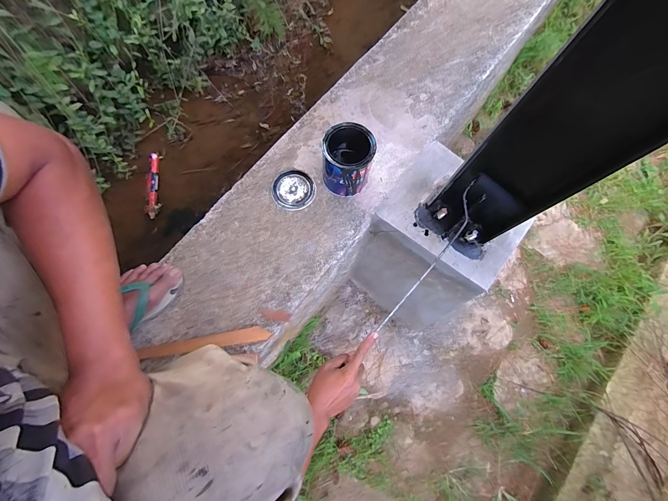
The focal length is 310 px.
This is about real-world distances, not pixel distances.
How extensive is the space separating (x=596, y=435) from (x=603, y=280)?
61.6 centimetres

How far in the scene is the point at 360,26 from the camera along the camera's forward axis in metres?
1.975

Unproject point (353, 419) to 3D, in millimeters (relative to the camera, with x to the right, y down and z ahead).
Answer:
(74, 638, 1160)

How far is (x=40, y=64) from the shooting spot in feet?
2.955

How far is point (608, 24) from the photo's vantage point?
300mm

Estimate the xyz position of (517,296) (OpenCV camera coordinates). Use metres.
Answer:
(0.787, 0.195, 1.316)

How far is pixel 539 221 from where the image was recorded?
1378 millimetres

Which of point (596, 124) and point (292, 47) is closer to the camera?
point (596, 124)

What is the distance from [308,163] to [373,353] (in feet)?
2.648

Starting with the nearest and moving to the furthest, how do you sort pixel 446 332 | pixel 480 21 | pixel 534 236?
pixel 480 21
pixel 446 332
pixel 534 236

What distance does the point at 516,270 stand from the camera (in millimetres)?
1338

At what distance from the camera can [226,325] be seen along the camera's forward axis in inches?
25.10

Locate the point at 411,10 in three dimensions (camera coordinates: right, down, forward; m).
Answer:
(0.226, -0.702, 0.900)

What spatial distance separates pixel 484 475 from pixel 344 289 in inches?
33.76

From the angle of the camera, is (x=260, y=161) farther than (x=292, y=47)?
No

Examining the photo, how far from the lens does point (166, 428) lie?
0.274 m

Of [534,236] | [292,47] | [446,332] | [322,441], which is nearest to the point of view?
[322,441]

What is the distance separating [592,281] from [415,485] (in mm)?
1109

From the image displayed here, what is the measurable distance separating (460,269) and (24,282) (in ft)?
2.418

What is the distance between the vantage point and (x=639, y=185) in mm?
1471

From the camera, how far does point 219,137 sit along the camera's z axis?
155.4cm

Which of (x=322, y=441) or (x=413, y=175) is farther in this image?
(x=322, y=441)

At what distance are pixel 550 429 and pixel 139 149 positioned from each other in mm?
2123
